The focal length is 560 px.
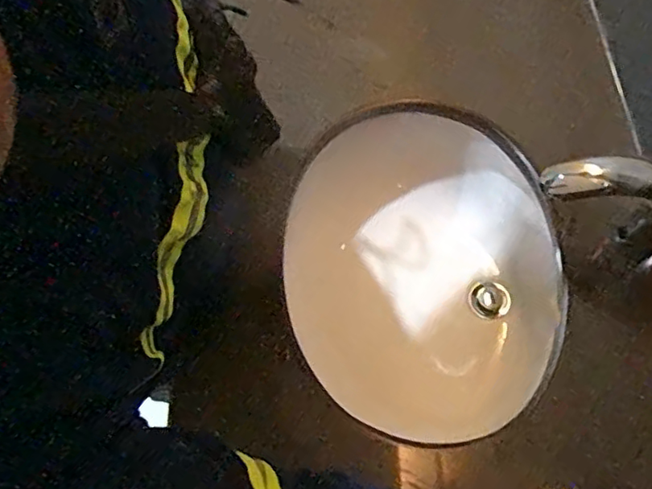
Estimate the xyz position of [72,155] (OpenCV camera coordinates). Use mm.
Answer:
(-165, -58, 365)

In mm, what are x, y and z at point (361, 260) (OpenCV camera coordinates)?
(55, 25, 855)

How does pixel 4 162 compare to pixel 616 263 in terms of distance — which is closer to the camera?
pixel 4 162

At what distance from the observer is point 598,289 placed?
27.00 inches

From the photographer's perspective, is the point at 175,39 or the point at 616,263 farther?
the point at 616,263

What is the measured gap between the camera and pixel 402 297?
2.820ft

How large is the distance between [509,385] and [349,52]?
0.528 meters

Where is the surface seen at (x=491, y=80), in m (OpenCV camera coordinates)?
(0.234, -0.231, 0.793)

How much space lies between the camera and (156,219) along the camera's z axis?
387 millimetres

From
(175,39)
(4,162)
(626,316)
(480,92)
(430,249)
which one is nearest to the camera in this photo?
(4,162)

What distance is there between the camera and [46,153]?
0.358 m

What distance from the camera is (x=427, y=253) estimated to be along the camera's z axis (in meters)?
0.887

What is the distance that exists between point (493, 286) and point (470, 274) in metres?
0.038

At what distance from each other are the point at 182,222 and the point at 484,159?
21.07 inches

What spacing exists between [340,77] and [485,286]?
37.9 centimetres

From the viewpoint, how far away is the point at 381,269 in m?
0.862

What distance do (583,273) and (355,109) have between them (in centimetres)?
36.1

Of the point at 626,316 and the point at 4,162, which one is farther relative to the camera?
the point at 626,316

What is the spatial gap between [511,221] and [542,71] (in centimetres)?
22.2

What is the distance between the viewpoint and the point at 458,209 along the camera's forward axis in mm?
890

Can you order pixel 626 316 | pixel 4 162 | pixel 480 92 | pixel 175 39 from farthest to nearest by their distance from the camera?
pixel 480 92
pixel 626 316
pixel 175 39
pixel 4 162

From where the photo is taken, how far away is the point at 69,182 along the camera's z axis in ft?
1.194

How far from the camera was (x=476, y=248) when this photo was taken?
87.2 cm
